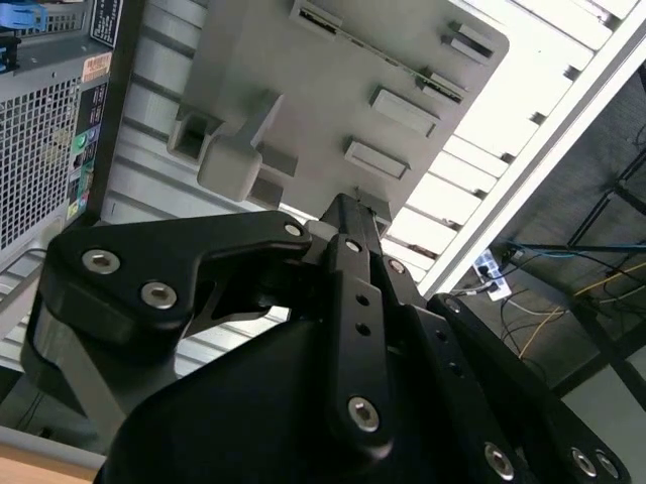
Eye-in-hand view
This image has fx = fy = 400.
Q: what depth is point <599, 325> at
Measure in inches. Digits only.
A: 51.0
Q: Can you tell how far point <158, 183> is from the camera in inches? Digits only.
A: 15.0
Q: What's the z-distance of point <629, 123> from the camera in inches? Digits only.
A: 44.5
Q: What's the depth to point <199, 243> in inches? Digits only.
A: 3.7
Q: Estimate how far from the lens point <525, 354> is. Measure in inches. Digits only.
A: 63.1
